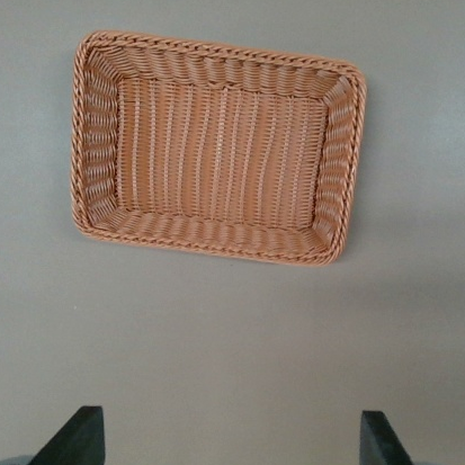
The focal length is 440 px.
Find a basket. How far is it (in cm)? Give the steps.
Location: (215, 149)
Endpoints: (73, 131), (356, 166)
Span in pixels = sqrt((356 - 73)^2 + (166 - 131)^2) = 285 px
Actual span ≈ 34.4 cm
Distance from the camera = focal length * actual span / span in pixels = 440 * 34.4 / 285 = 53.1 cm
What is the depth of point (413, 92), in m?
0.568
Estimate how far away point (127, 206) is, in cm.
60.1
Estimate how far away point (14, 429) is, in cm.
67.4
